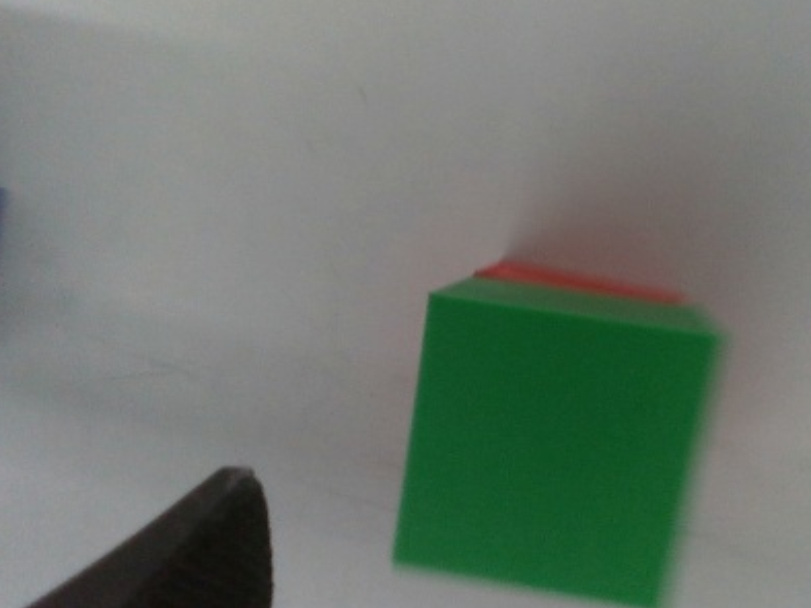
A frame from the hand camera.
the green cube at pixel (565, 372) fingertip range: 6cm
